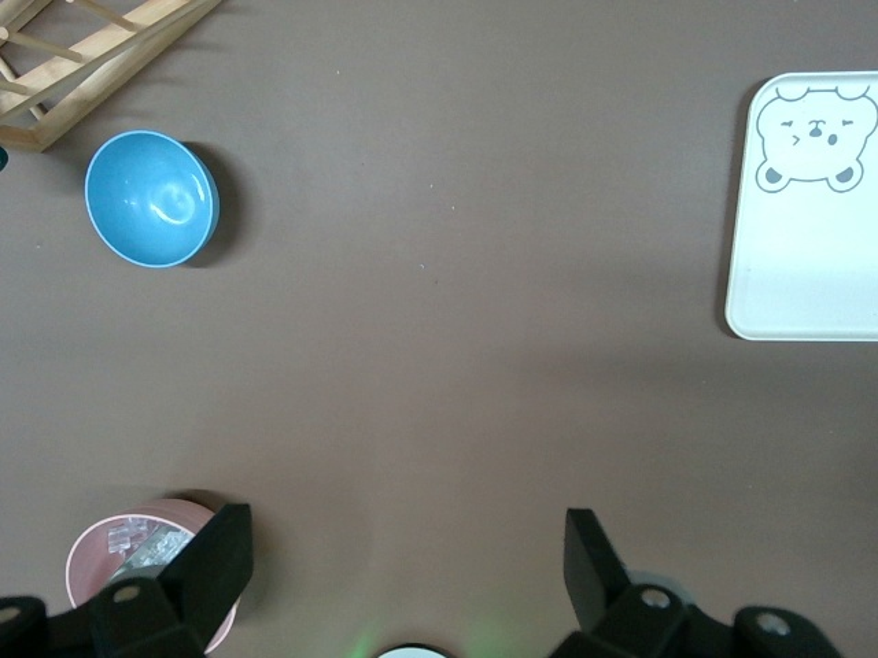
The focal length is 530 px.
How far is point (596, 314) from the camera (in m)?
0.59
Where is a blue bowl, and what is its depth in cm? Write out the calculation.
Position in the image: (151, 192)
Edge pixels: (105, 242), (192, 155)
Size in the image = √((192 - 105)² + (242 - 155)²) = 123 px
Real size ≈ 13.0 cm
Distance from the camera = focal length × real size / size in the image = 530 × 13.0 / 123 = 56.0 cm
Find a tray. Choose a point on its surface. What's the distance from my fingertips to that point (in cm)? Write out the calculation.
Where the fingertips would meet: pixel (409, 535), depth ≈ 16.4 cm
Tray: pixel (803, 274), depth ≈ 56.1 cm
Forward = object depth - fingertip depth = 56.1 - 16.4 = 39.7 cm
Right of the fingertips ≈ 39.3 cm
Down from the fingertips ≈ -12.6 cm
Distance = √(forward² + right² + down²) = √(39.7² + 39.3² + (-12.6)²) = 57.3 cm
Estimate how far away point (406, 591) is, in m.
0.68
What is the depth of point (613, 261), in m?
0.57
